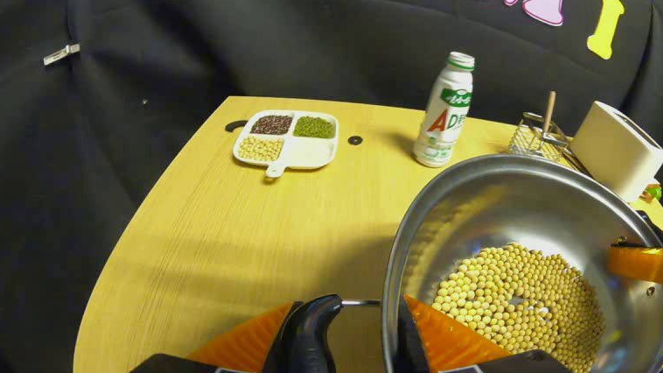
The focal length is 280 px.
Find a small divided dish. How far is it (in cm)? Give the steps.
Position in the image: (306, 153)
Endpoints: (234, 143), (337, 143)
Size in the image = 337 - 234 = 103 px
Physical size ≈ 15.9 cm
Distance = focal length · physical size / size in the image = 280 · 15.9 / 103 = 43.2 cm
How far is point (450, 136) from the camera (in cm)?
39.9
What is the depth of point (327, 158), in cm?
40.5
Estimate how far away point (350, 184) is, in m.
0.388
